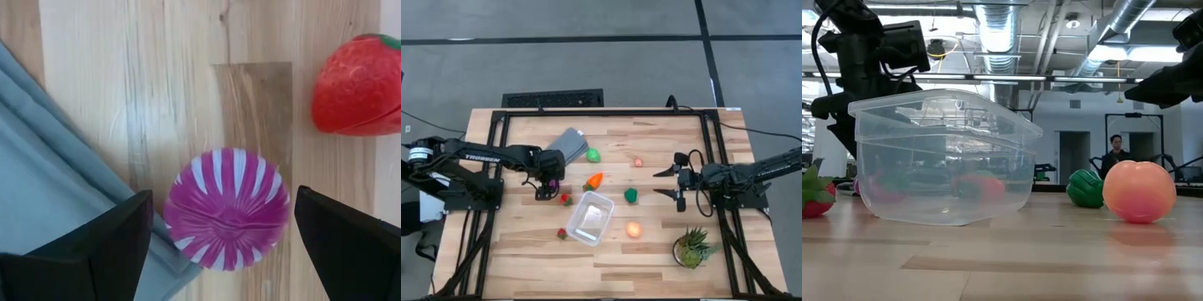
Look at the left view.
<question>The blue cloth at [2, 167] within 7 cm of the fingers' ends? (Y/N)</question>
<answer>N</answer>
